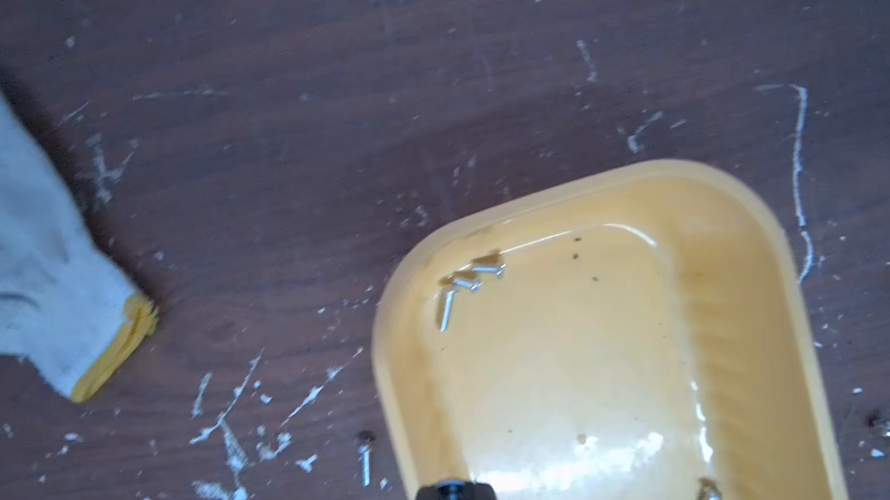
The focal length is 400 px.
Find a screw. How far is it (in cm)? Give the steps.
Position in the image: (449, 291)
Edges: (440, 330), (449, 286)
Apparent span = √((449 − 440)² + (330 − 286)²) = 45 px
Actual span ≈ 2.3 cm
Distance = focal length × actual span ÷ apparent span = 400 × 2.3 ÷ 45 = 20.4 cm
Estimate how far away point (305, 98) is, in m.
0.216
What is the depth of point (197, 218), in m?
0.222
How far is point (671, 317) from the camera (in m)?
0.214
